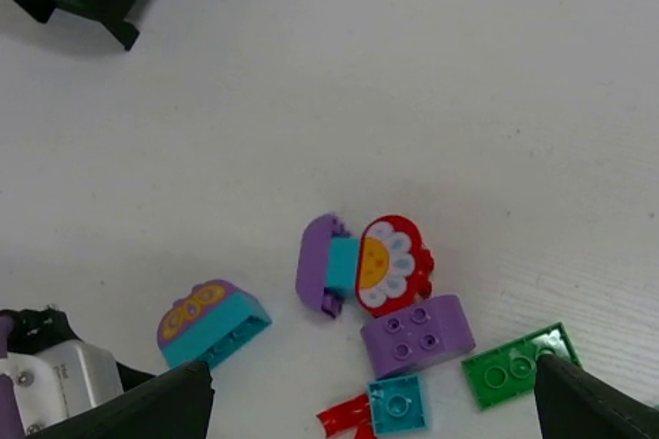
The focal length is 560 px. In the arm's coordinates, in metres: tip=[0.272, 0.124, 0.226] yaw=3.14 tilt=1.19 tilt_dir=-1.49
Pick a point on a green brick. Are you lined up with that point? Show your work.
Green brick: at (500, 374)
Spot straight below the gripper: (452, 427)
Offset right in the picture ≈ 0.031 m
Offset up in the picture ≈ 0.029 m
Picture right, in the arm's axes = (cos(yaw), sin(yaw)) = (cos(3.14), sin(3.14)) = (-1.000, 0.002)
Picture up, in the arm's axes = (-sin(yaw), cos(yaw)) = (-0.002, -1.000)
Move = offset right × picture right + offset up × picture up = 0.031 × (-1.000, 0.002) + 0.029 × (-0.002, -1.000) = (-0.031, -0.029) m
Target = tip + move = (0.272, 0.124) + (-0.031, -0.029) = (0.241, 0.095) m
Length of the move = √((-0.031)² + (-0.029)²) = 0.042 m
Lined up (within 0.02 m)? 0.042 ≥ 0.02, so no
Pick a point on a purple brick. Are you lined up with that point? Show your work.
Purple brick: at (425, 334)
Spot straight below the gripper: (452, 427)
Offset right in the picture ≈ -0.008 m
Offset up in the picture ≈ 0.047 m
Picture right, in the arm's axes = (cos(yaw), sin(yaw)) = (cos(3.14), sin(3.14)) = (-1.000, 0.002)
Picture up, in the arm's axes = (-sin(yaw), cos(yaw)) = (-0.002, -1.000)
Move = offset right × picture right + offset up × picture up = -0.008 × (-1.000, 0.002) + 0.047 × (-0.002, -1.000) = (0.008, -0.047) m
Target = tip + move = (0.272, 0.124) + (0.008, -0.047) = (0.280, 0.077) m
Length of the move = √(0.008² + (-0.047)²) = 0.048 m
Lined up (within 0.02 m)? 0.048 ≥ 0.02, so no
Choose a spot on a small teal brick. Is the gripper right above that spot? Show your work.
Small teal brick: at (396, 398)
Spot straight below the gripper: (452, 427)
Offset right in the picture ≈ -0.030 m
Offset up in the picture ≈ 0.016 m
Picture right, in the arm's axes = (cos(yaw), sin(yaw)) = (cos(3.14), sin(3.14)) = (-1.000, 0.002)
Picture up, in the arm's axes = (-sin(yaw), cos(yaw)) = (-0.002, -1.000)
Move = offset right × picture right + offset up × picture up = -0.030 × (-1.000, 0.002) + 0.016 × (-0.002, -1.000) = (0.030, -0.016) m
Target = tip + move = (0.272, 0.124) + (0.030, -0.016) = (0.302, 0.108) m
Length of the move = √(0.030² + (-0.016)²) = 0.034 m
Lined up (within 0.02 m)? 0.034 ≥ 0.02, so no
